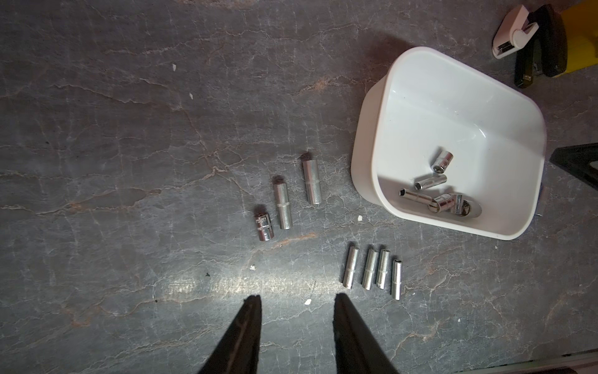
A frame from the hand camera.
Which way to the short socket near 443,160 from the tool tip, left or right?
Right
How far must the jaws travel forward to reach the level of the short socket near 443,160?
Roughly 8.4 inches
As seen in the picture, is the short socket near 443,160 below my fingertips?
No
